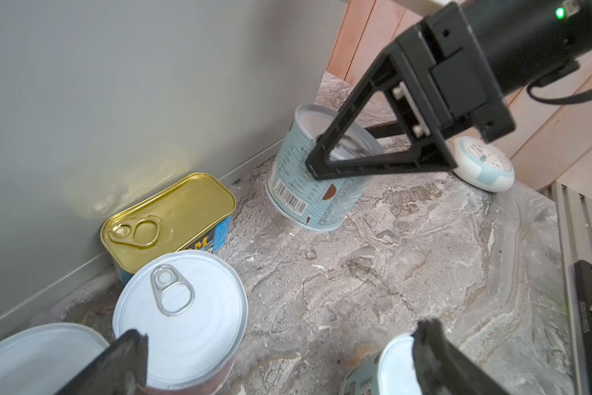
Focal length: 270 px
> Does the direction the gripper faces take it within 40 millimeters of the gold tin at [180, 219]?
Options: Yes | No
No
> If the hand keeps moving straight where it points, how far until the fingertips are level with the white-topped can at [183, 299]?
Options: 440 millimeters | 226 millimeters | 116 millimeters | 60 millimeters
60 millimeters
> How far must the end effector move forward until its tips are level with the gold tin?
Options: 236 millimeters | 123 millimeters
123 millimeters
> How far is the white-topped can at [183, 299] laterally from where the fingertips are?
Options: 55 millimeters to the left | 55 millimeters to the right
55 millimeters to the left
